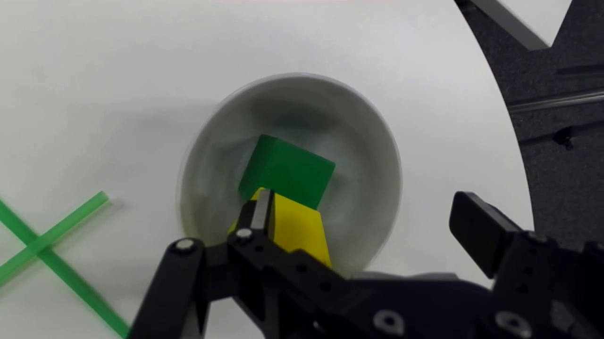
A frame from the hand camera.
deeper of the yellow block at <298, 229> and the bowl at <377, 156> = the bowl
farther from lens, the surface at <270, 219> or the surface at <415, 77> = the surface at <415, 77>
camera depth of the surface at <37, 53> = 0.22m
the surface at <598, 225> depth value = 1.74m
